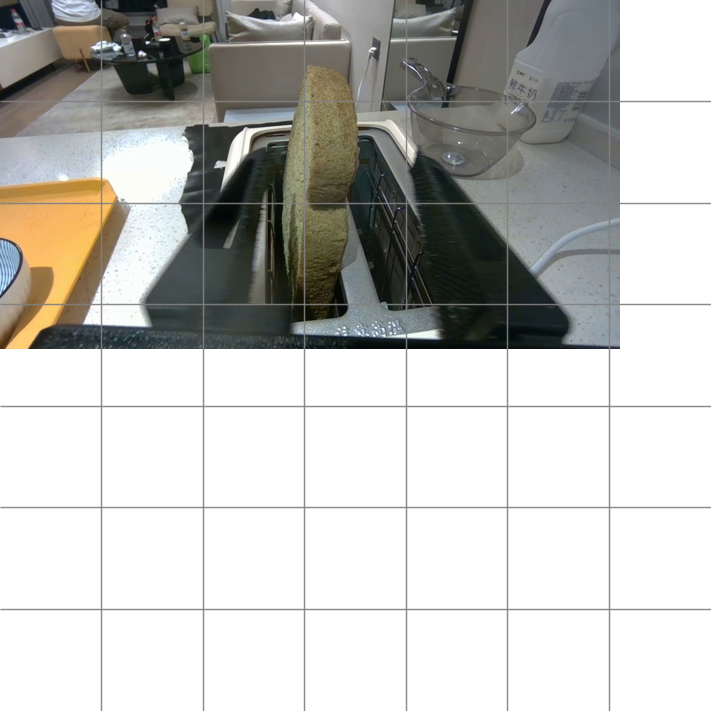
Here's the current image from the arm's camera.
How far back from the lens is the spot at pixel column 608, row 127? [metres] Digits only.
0.49
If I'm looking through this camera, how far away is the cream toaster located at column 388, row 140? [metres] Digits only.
0.22
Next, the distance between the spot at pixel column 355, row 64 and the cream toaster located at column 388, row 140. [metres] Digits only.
1.83
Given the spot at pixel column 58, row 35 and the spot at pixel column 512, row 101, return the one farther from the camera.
spot at pixel column 58, row 35
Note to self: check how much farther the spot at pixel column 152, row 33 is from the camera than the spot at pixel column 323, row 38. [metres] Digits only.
0.95
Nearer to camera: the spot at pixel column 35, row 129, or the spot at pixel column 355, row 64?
spot at pixel column 355, row 64
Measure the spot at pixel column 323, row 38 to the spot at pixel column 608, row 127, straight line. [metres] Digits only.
1.72
